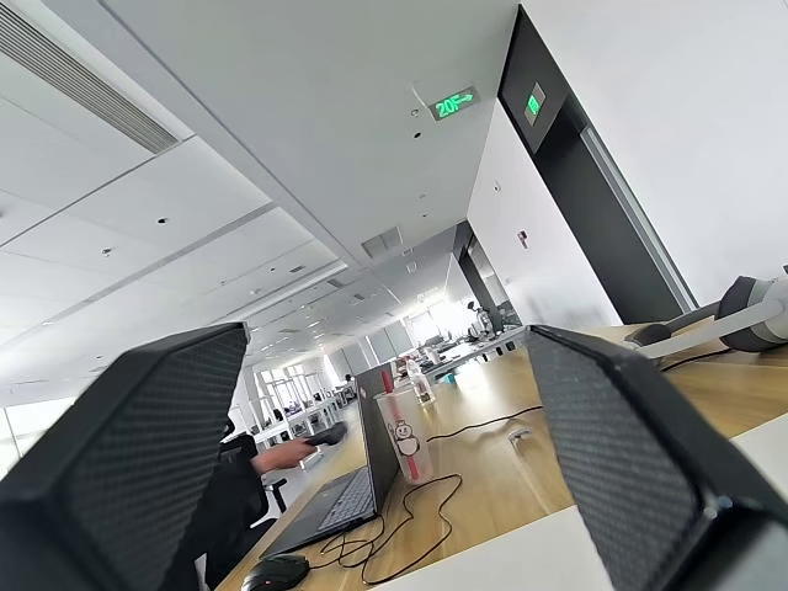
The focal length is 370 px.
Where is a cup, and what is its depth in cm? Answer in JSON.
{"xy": [403, 415], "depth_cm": 70.8}
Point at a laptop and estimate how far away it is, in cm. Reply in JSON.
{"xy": [351, 499], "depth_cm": 74.6}
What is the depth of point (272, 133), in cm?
222.4
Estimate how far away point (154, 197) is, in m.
2.35
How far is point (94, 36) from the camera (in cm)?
139.4
